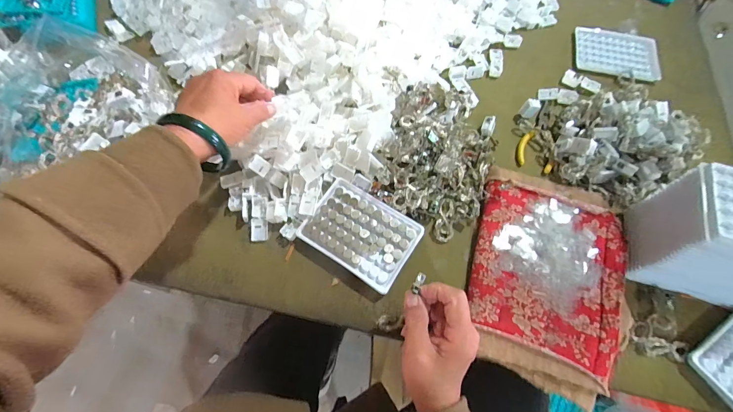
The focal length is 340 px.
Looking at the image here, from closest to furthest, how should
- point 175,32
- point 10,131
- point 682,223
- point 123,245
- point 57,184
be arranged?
point 57,184, point 123,245, point 682,223, point 10,131, point 175,32

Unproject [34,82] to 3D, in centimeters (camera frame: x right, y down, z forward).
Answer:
(-43.4, -16.2, 43.8)

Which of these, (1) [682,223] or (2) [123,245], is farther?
(1) [682,223]

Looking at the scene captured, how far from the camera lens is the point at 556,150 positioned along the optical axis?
45.5cm

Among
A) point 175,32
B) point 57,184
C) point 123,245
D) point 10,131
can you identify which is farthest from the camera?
point 175,32

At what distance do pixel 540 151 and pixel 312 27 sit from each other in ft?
1.208

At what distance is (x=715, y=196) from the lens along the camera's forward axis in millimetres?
315

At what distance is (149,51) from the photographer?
1.764 ft

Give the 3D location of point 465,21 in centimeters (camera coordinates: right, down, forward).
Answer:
(16.1, -30.1, 54.9)

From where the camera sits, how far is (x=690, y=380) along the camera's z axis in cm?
35.0

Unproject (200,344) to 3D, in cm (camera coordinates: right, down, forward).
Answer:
(-49.9, 41.6, 100.9)

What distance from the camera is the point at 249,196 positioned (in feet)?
1.377

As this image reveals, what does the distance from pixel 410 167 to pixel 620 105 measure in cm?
28.5

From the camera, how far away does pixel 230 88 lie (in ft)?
1.089

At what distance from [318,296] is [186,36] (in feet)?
1.457

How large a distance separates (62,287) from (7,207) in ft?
0.201

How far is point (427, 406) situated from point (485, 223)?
0.693 feet

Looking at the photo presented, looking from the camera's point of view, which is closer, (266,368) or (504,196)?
(504,196)

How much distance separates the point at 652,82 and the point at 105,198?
2.348ft

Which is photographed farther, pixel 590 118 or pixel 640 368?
pixel 590 118

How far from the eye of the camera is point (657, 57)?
0.538m

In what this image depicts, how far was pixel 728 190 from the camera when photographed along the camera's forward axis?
0.320 metres

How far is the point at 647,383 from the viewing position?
359 millimetres
